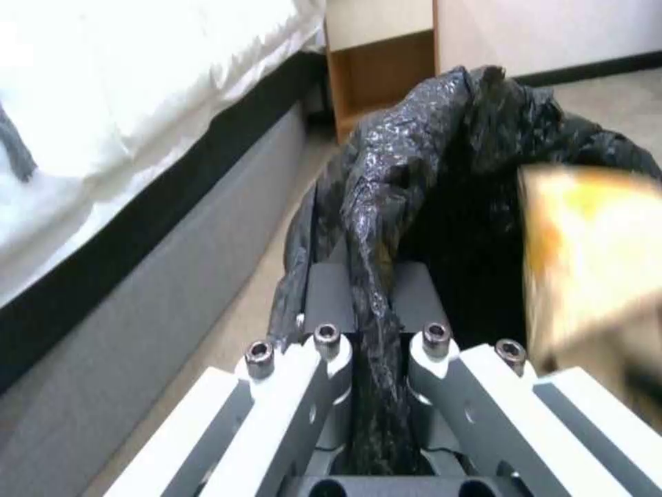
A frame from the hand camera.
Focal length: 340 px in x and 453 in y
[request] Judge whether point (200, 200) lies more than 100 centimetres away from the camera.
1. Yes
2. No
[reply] 2
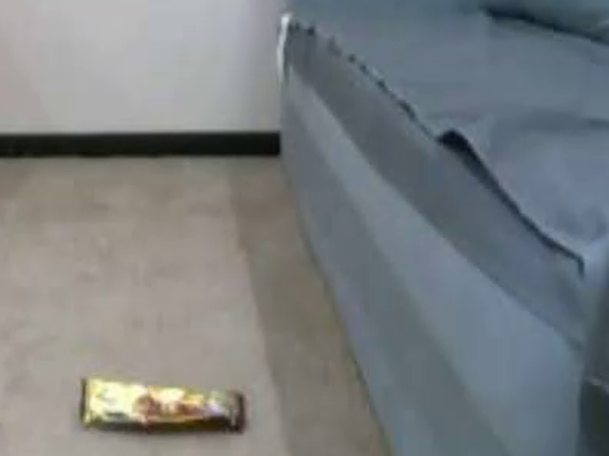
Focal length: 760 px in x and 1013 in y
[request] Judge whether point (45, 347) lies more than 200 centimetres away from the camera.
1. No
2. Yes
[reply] 1
